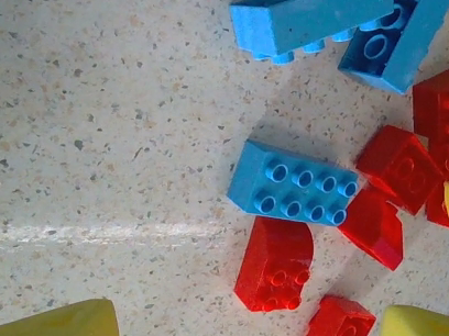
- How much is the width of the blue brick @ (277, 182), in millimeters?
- 32 millimeters
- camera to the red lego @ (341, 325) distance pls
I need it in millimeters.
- 265 millimeters
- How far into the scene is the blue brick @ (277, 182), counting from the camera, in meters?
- 0.20 meters
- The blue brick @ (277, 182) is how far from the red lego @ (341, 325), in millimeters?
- 118 millimeters
